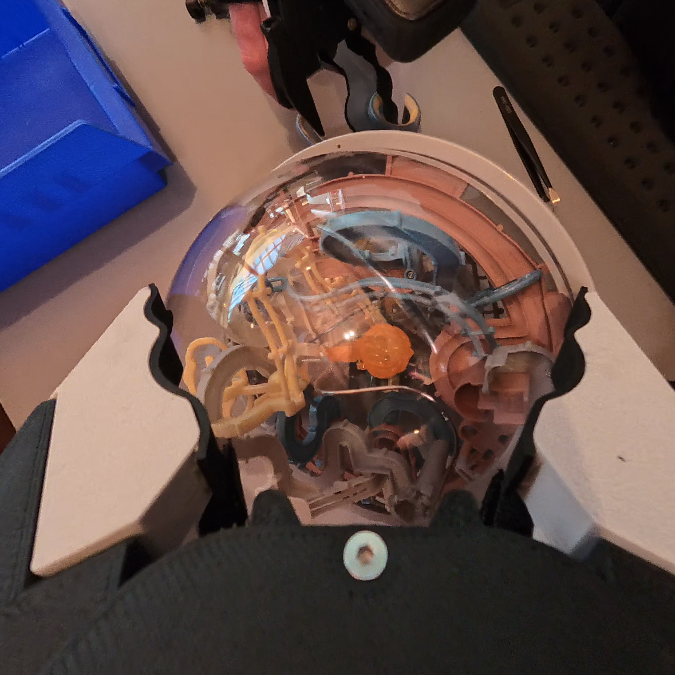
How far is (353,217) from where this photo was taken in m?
0.129

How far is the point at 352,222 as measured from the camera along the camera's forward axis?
12.9 cm

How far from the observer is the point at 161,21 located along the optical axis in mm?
314

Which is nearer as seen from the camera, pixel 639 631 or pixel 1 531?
pixel 639 631

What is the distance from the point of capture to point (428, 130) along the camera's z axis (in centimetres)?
28.9

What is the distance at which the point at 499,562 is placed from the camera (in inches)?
1.95

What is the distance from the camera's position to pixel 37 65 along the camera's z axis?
12.67 inches

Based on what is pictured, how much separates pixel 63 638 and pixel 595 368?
0.343ft

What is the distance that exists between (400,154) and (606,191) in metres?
0.241

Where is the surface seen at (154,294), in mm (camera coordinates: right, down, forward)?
(-57, -15, 119)

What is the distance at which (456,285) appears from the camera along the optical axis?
12.3cm

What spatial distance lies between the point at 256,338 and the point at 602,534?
0.108 metres

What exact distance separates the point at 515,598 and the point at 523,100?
0.356 metres

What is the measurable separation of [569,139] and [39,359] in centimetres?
47.1

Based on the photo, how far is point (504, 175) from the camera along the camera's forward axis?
0.121 meters

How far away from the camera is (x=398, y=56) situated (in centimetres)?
13.0

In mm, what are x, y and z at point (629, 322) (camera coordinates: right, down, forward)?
(240, -14, 270)

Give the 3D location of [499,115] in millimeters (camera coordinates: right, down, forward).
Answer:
(143, -196, 283)

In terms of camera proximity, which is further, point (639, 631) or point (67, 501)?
point (67, 501)
